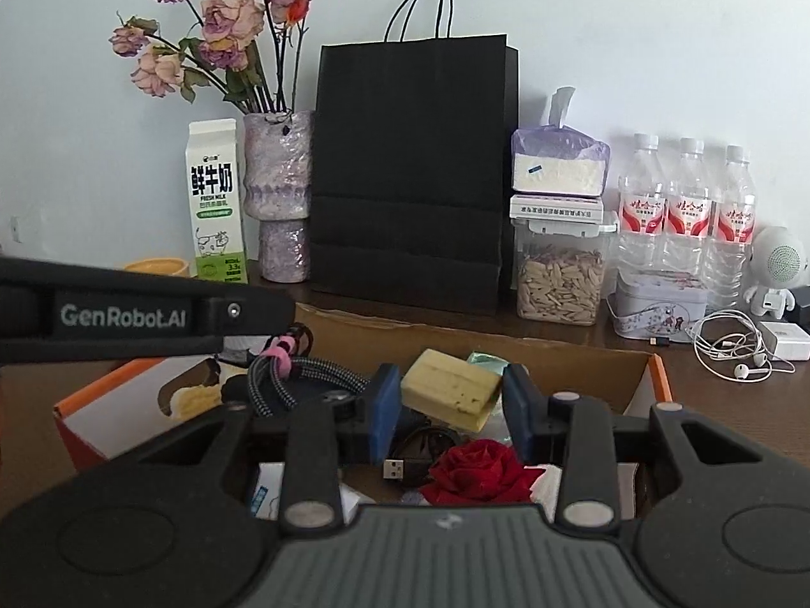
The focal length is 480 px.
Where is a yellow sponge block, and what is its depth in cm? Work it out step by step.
Pixel: (451, 387)
Edges: (436, 419), (462, 360)
Size in the image = √((462 - 436)² + (419 - 360)²) = 64 px
True size ≈ 2.1 cm
Depth = focal length × true size / size in the image = 480 × 2.1 / 64 = 15.8 cm
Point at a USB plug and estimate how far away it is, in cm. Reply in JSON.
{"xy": [397, 470], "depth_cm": 27.4}
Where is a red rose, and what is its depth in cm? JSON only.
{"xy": [483, 467], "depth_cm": 21.7}
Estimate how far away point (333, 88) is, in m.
0.567
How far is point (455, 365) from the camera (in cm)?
15.1
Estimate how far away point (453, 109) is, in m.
0.526
